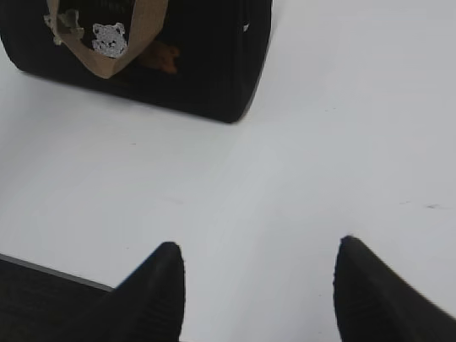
1. do i go right to grab the black bag at (198, 59)?
(A) No
(B) Yes
(A)
2. by how far is the black bag at (198, 59) above or below the gripper axis in the wrist cam image
(A) down by 24 mm
(B) up by 24 mm
(B)
3. Going 400 mm along the direction the fingers point: short of the black bag at (198, 59) still?
(A) No
(B) Yes
(A)
